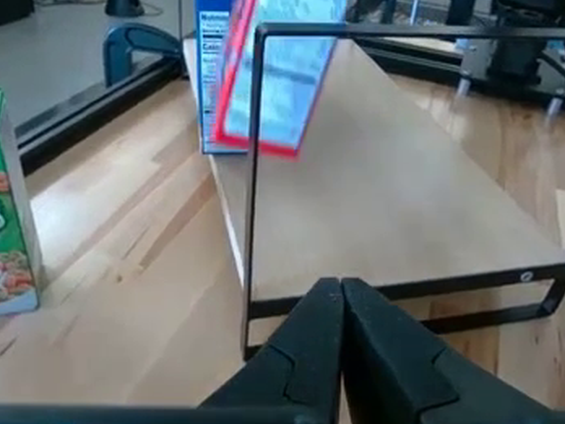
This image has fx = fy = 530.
Which side should I shove the shelf board at (385, 210) from, right or left, so it slides out of the frame across the closer side edge? Left.
If arms enter from the left and right edges of the photo and the nearer arm always does the grasp, should the right arm take the shelf board at (385, 210)? Yes.
